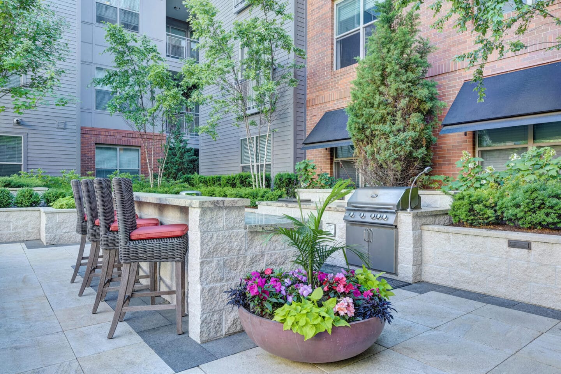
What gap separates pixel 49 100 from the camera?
1238cm

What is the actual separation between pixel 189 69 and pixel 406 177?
22.0 ft

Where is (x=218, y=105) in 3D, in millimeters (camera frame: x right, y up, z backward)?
(-1878, 2471, -10727)

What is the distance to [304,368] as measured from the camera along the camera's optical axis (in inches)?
97.3

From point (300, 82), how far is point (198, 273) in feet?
26.4

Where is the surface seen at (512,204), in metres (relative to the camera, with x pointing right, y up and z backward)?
(2.85, -0.22, -4.33)

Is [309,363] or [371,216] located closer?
[309,363]

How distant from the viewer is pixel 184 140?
16.2m

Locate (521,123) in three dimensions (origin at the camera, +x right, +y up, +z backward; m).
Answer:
(3.61, 0.95, -5.28)

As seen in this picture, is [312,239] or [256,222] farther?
[256,222]

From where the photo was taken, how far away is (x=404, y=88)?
6375 millimetres

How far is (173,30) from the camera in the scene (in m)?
17.0

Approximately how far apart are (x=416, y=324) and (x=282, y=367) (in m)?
1.51

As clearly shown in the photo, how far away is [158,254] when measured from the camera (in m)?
3.00

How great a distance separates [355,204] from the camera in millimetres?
5473

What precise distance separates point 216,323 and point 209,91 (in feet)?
38.0

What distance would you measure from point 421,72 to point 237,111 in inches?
222

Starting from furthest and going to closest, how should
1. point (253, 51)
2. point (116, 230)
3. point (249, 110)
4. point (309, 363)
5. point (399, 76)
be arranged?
1. point (249, 110)
2. point (253, 51)
3. point (399, 76)
4. point (116, 230)
5. point (309, 363)

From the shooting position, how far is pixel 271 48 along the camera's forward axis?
9.26 metres

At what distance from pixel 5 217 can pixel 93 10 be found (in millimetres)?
9409

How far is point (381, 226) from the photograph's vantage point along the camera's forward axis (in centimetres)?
509

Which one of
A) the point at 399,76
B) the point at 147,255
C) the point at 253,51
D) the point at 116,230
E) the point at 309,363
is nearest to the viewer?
the point at 309,363

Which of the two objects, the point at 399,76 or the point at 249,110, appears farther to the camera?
the point at 249,110
